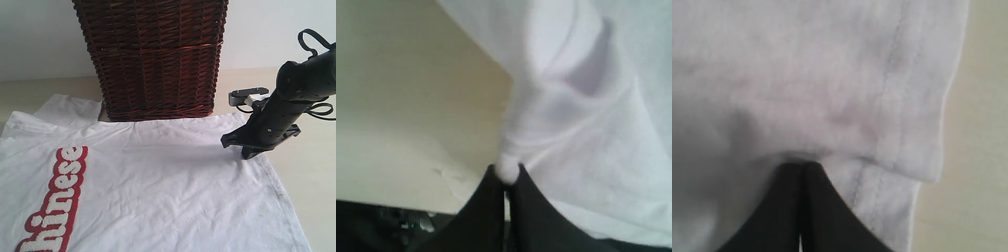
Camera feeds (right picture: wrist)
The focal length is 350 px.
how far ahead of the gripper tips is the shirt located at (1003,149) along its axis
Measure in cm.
0.7 centimeters
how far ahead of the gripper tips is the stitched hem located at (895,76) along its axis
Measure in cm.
1.4 centimeters
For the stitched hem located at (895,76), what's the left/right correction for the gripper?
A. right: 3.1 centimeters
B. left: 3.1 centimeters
A
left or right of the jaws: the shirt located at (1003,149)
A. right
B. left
A
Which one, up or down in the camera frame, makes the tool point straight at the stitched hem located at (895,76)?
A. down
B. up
B
